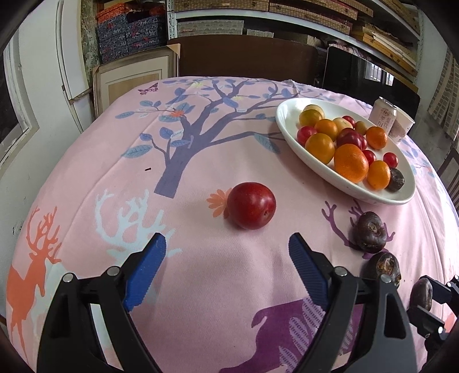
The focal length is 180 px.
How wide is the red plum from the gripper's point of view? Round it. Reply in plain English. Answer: From the image, the width of the red plum is estimated at 4 cm.
